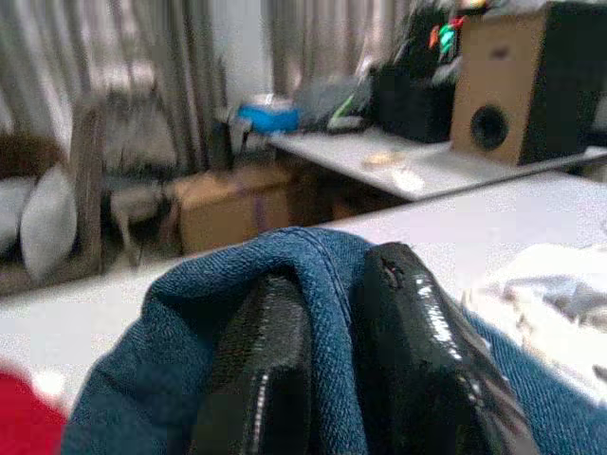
(1) distance camera the point at (154, 356)
Solution: 0.095 metres or so.
(2) I'd like the distance from the camera to the point at (158, 406).
Solution: It's 0.096 metres away.
(3) How much distance separates the camera from the point at (460, 45)?
Solution: About 0.990 metres.
